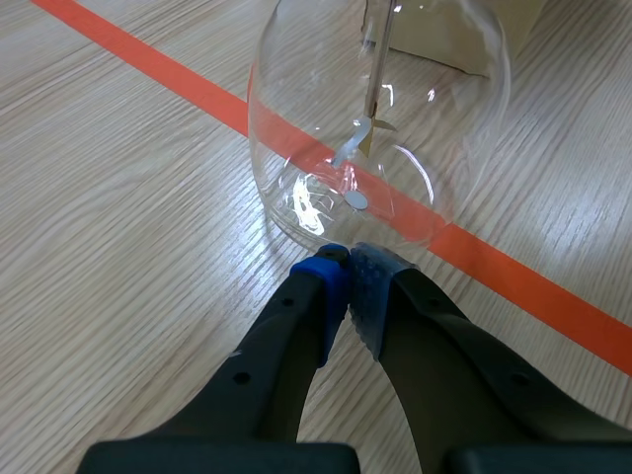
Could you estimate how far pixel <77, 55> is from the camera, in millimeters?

241 millimeters, roughly.

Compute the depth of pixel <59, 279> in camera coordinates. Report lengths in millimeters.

165 millimeters from the camera.

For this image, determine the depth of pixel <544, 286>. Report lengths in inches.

6.5 inches or so.

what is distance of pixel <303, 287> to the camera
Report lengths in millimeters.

Roughly 99 millimeters from the viewpoint.

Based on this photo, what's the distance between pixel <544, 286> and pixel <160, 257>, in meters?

Estimated: 0.168 meters.

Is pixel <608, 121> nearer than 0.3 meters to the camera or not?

Yes.

